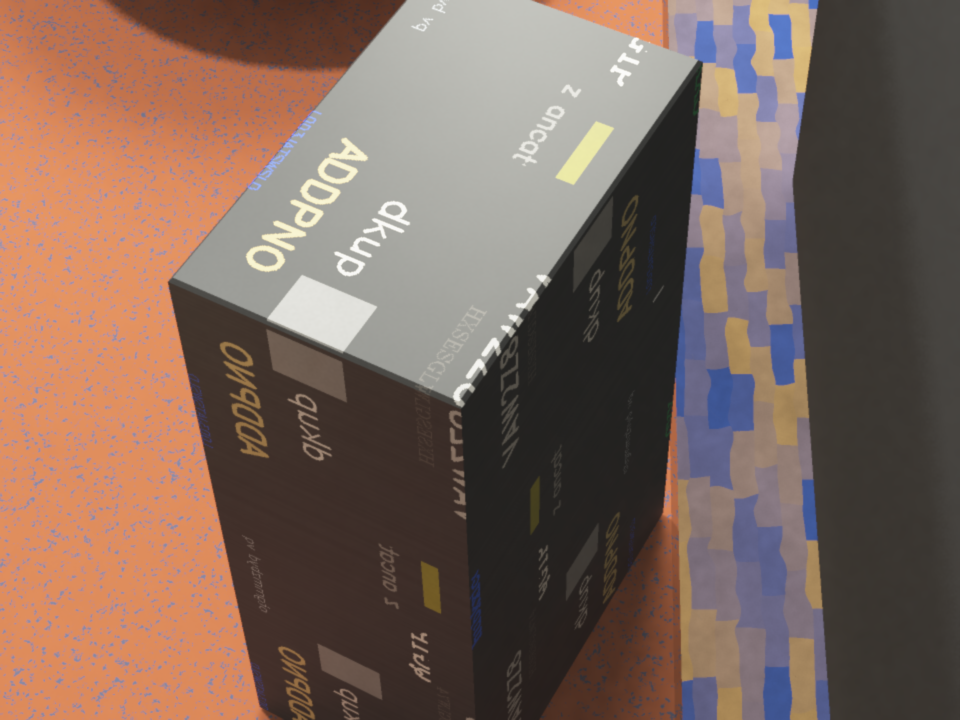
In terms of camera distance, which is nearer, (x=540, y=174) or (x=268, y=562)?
(x=540, y=174)

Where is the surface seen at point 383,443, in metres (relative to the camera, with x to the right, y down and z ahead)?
(-0.018, 0.015, 0.373)

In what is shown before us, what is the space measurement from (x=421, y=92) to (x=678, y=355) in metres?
1.181

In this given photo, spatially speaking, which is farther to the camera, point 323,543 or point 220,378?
point 323,543

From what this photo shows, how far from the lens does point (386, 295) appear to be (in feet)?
1.202

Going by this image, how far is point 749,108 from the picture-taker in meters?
1.731

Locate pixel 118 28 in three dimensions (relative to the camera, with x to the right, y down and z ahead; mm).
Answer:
(-115, -105, 647)

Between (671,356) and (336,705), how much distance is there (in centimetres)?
11.2

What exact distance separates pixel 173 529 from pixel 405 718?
0.102 metres

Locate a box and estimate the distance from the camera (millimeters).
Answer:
[446, 361], 357 millimeters

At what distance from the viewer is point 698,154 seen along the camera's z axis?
5.574 ft

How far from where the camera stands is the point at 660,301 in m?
0.444

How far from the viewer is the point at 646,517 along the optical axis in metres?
0.512

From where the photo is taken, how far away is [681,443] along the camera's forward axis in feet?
4.972

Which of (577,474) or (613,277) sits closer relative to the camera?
(613,277)

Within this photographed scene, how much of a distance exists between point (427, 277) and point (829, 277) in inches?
42.77

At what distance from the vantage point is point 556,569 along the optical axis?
45.1 centimetres

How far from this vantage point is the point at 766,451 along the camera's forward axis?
1.509 meters
